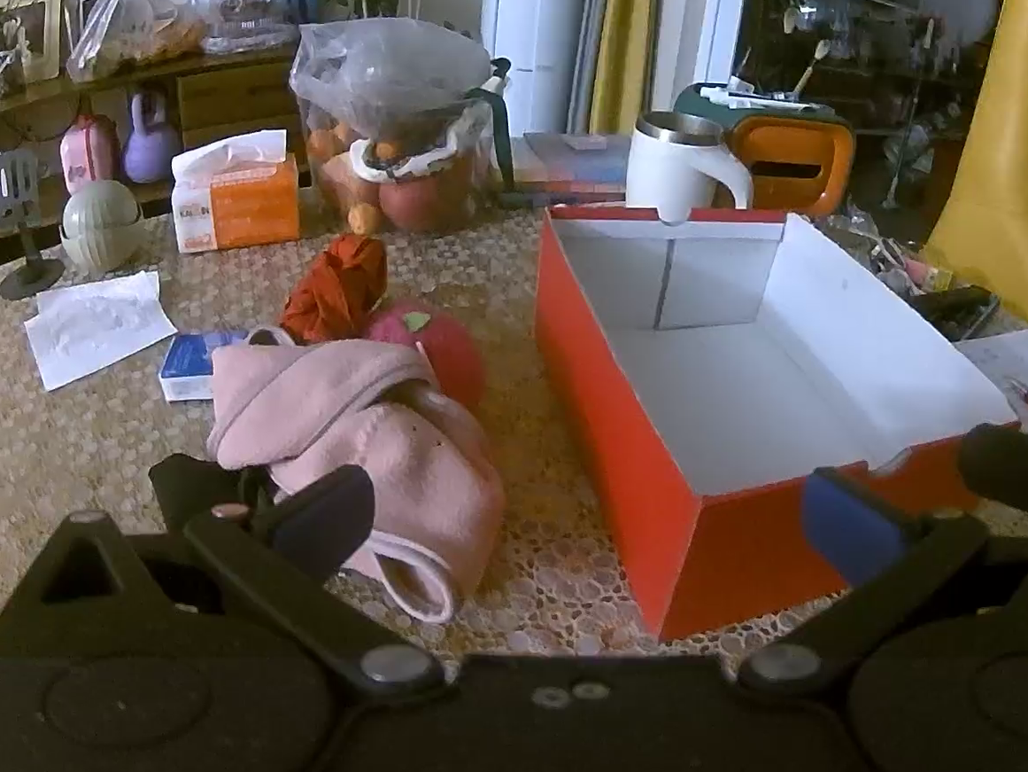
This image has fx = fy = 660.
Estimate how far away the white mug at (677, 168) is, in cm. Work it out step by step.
Real size ≈ 12.0 cm
Edges: (627, 168), (747, 168)
Size in pixels = 747 − 627 = 120 px
Distance = focal length × real size / size in pixels = 660 × 12.0 / 120 = 66.0 cm
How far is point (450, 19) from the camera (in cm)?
187.1
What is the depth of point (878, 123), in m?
2.978
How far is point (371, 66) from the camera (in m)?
0.520
